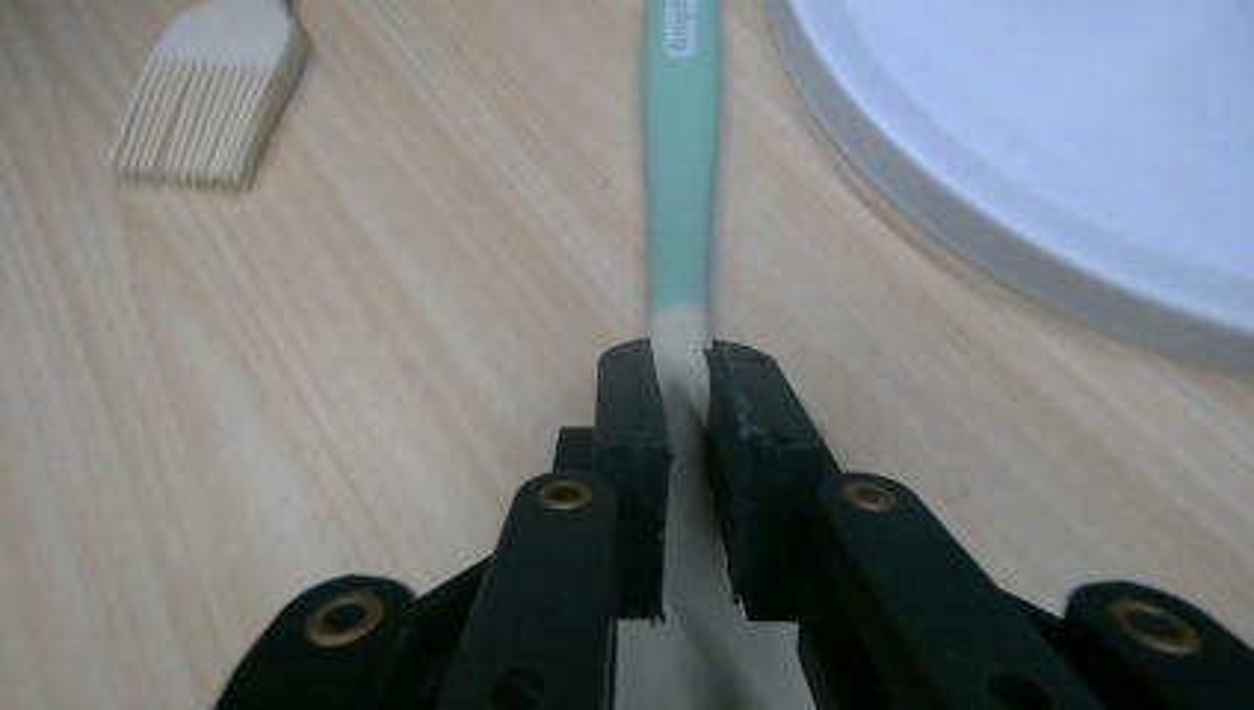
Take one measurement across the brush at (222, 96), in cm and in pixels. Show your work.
Physical size ≈ 3.2 cm
Edges: (149, 65), (276, 120)
Apparent size = √((276 - 149)² + (120 - 65)²) = 138 px
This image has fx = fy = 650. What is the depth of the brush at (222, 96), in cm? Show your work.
Distance = focal length · physical size / apparent size = 650 · 3.2 / 138 = 15.1 cm
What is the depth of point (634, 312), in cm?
12.3
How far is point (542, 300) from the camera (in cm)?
12.7
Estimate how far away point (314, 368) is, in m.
0.124
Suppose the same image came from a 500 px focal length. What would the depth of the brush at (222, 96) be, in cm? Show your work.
Distance = focal length · physical size / apparent size = 500 · 3.2 / 138 = 11.6 cm
